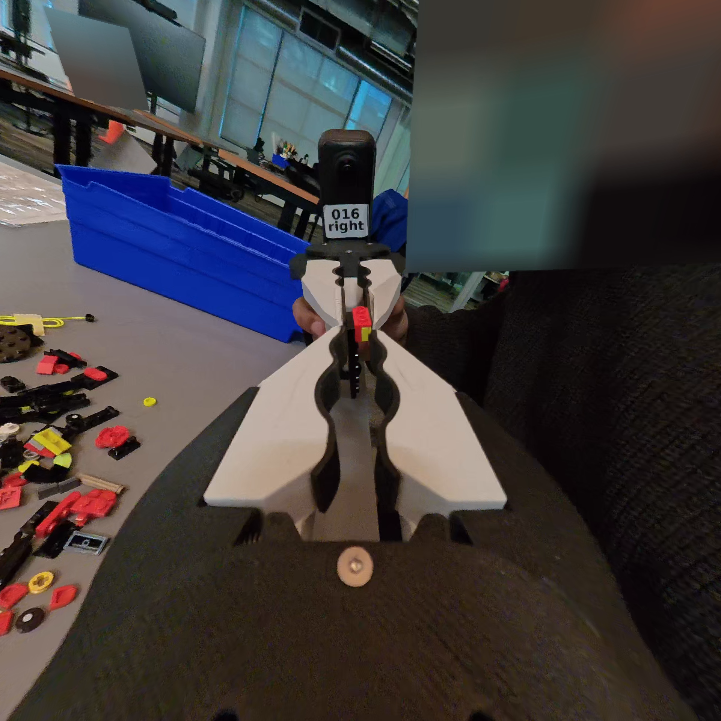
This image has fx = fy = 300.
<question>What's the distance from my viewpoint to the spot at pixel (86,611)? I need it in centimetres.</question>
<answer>From the lens, the spot at pixel (86,611) is about 4.9 centimeters away.</answer>
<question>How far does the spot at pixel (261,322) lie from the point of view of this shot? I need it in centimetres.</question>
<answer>The distance from the camera to the spot at pixel (261,322) is 40.0 centimeters.</answer>
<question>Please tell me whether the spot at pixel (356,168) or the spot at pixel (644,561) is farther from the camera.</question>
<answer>Ranking the spot at pixel (356,168) and the spot at pixel (644,561) by depth, the farther comes out as the spot at pixel (356,168).</answer>
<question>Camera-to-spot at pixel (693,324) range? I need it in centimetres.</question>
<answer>In camera coordinates, the spot at pixel (693,324) has a depth of 16.1 centimeters.</answer>
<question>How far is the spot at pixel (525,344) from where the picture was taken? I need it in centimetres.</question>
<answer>Relative to the camera, the spot at pixel (525,344) sits at a depth of 27.0 centimeters.</answer>
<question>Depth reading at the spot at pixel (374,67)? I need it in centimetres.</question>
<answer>Relative to the camera, the spot at pixel (374,67) sits at a depth of 457.9 centimeters.</answer>
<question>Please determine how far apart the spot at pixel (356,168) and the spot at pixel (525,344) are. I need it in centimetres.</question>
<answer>As the crow flies, the spot at pixel (356,168) to the spot at pixel (525,344) is 20.6 centimeters.</answer>
